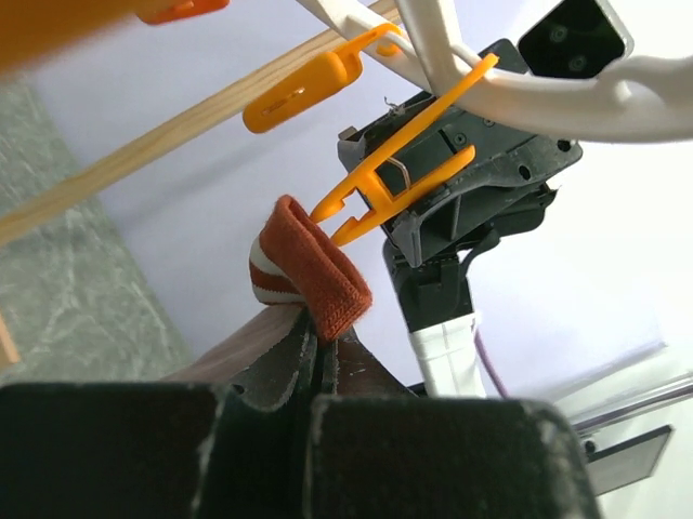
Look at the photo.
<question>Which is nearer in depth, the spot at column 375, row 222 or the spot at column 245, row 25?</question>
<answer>The spot at column 375, row 222.</answer>
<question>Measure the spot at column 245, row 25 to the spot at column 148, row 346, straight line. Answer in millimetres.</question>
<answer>562mm.</answer>
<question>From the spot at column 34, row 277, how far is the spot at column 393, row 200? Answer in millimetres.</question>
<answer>599mm.</answer>
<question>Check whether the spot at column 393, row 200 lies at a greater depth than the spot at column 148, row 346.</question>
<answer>No.</answer>
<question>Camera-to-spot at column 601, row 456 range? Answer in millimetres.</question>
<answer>727mm.</answer>
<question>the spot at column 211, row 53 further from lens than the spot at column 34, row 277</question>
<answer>Yes.</answer>
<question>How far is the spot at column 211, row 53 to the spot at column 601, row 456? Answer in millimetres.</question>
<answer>965mm.</answer>
